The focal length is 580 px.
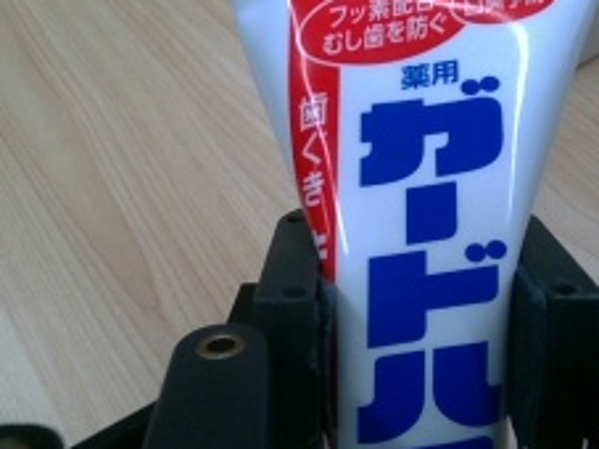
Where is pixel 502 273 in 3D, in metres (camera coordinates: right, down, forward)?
(0.028, 0.007, 0.078)

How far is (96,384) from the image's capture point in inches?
7.18

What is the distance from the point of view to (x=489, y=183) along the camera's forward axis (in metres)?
0.075

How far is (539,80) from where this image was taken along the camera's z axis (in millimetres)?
72

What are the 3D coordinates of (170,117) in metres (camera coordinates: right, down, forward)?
(-0.050, -0.042, 0.228)

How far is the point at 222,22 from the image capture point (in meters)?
0.249

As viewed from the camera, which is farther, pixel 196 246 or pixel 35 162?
pixel 35 162

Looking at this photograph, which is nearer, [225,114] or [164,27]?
[225,114]

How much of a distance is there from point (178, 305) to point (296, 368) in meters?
0.124

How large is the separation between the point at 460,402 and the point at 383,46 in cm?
5.0

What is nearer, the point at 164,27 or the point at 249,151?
the point at 249,151

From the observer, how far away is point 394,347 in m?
0.080

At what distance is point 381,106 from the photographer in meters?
0.074

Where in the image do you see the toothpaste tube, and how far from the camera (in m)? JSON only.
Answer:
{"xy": [420, 209], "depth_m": 0.077}

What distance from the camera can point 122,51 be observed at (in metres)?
0.246

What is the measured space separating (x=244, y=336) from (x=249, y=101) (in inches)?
6.65

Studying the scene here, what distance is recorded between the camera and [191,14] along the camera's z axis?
0.829 ft

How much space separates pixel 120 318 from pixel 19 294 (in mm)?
35
